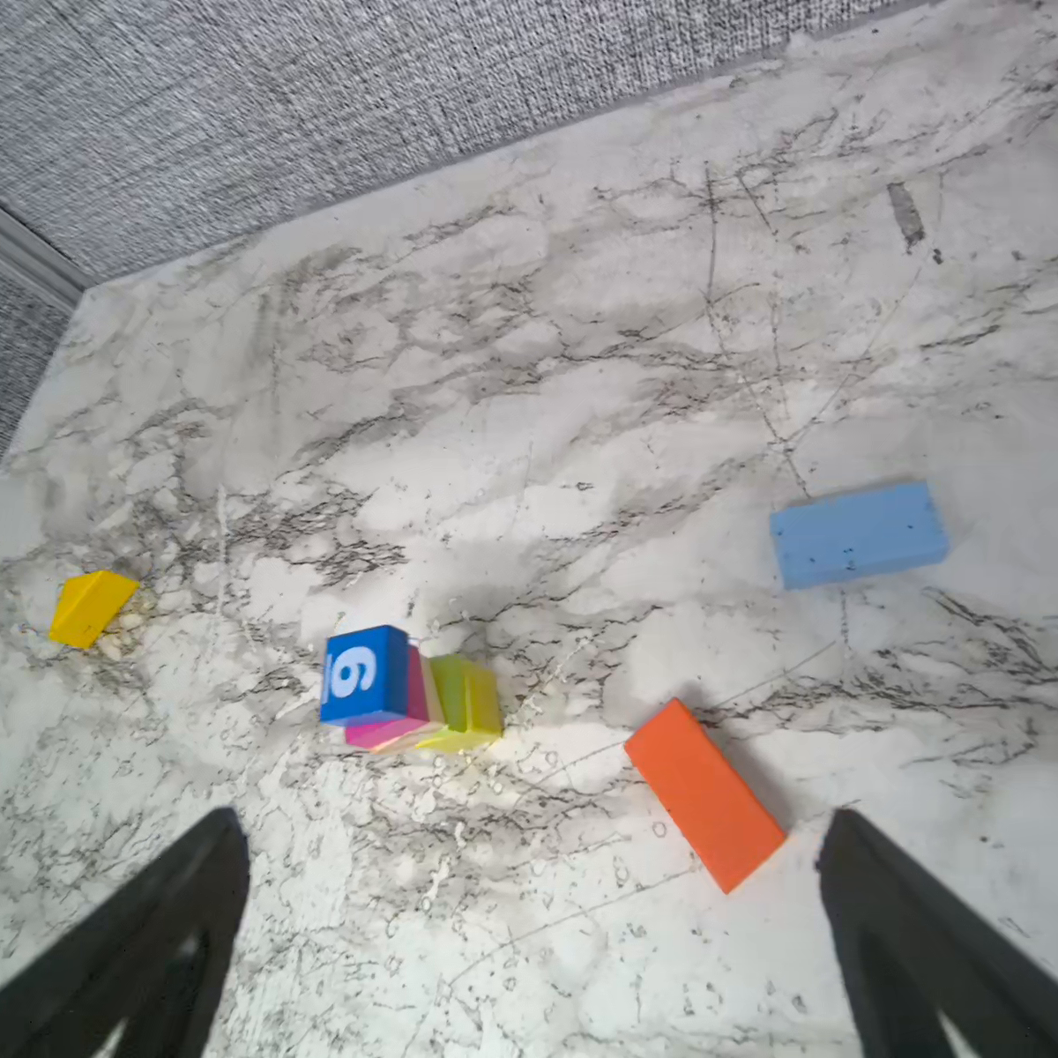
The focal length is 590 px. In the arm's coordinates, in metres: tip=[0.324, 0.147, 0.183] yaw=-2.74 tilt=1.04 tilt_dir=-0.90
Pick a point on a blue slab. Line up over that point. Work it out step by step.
Blue slab: at (862, 534)
Where the gripper would land: (702, 856)
Offset right in the picture: about 0.079 m
Offset up in the picture: about 0.104 m
Picture right, in the arm's axes = (cos(yaw), sin(yaw)) = (cos(-2.74), sin(-2.74)) = (-0.920, -0.391)
Picture up, in the arm's axes = (-sin(yaw), cos(yaw)) = (0.391, -0.920)
Move = offset right * picture right + offset up * picture up = 0.079 * (-0.920, -0.391) + 0.104 * (0.391, -0.920) = (-0.032, -0.127) m
Target = tip + move = (0.324, 0.147) + (-0.032, -0.127) = (0.292, 0.020) m
Distance to move = sqrt((-0.032)^2 + (-0.127)^2) = 0.131 m
Lined up before the move (within 0.02 m)? 0.131 >= 0.02, so no
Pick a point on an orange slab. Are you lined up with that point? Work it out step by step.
Orange slab: at (721, 817)
Where the gripper would land: (702, 856)
Offset right in the picture: about 0.009 m
Offset up in the picture: about 0.011 m
Picture right, in the arm's axes = (cos(yaw), sin(yaw)) = (cos(-2.74), sin(-2.74)) = (-0.920, -0.391)
Picture up, in the arm's axes = (-sin(yaw), cos(yaw)) = (0.391, -0.920)
Move = offset right * picture right + offset up * picture up = 0.009 * (-0.920, -0.391) + 0.011 * (0.391, -0.920) = (-0.004, -0.014) m
Target = tip + move = (0.324, 0.147) + (-0.004, -0.014) = (0.320, 0.133) m
Distance to move = sqrt((-0.004)^2 + (-0.014)^2) = 0.015 m
Lined up (within 0.02 m)? 0.015 < 0.02, so yes
